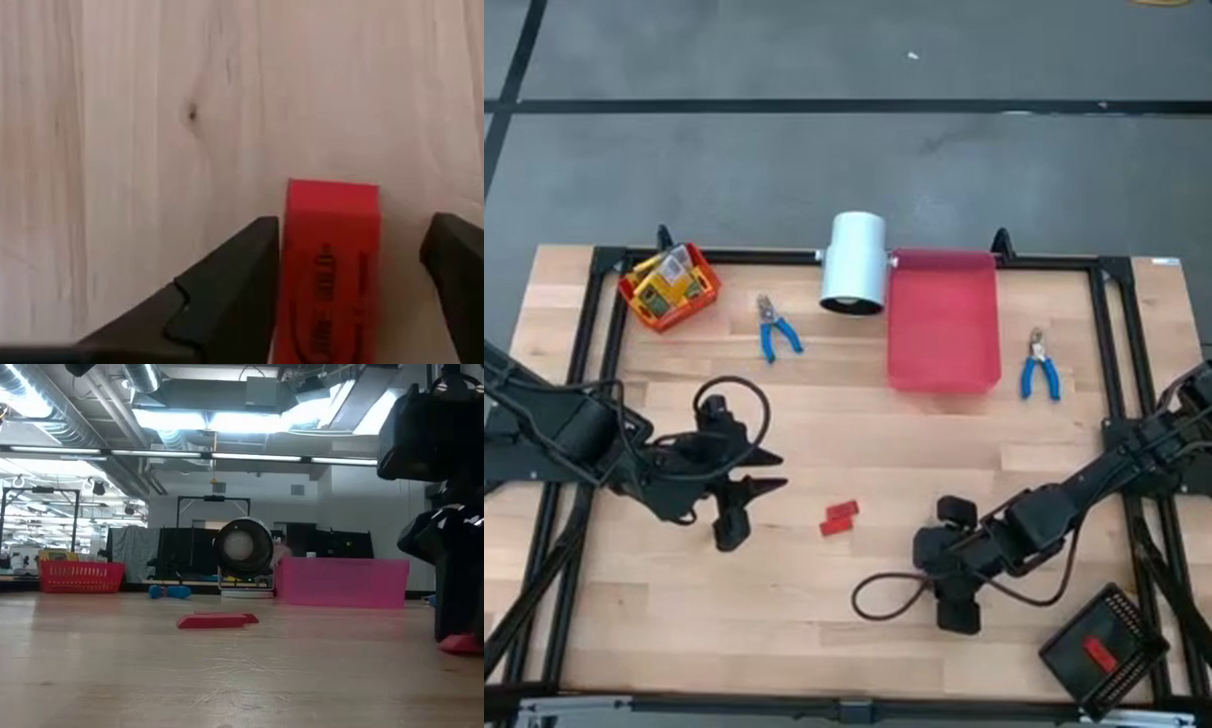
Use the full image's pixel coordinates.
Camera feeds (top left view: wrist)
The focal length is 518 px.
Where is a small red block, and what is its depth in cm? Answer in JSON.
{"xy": [329, 298], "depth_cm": 8.6}
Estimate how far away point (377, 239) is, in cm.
8.7
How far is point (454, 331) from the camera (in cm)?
9.5
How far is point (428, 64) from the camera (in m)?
0.10
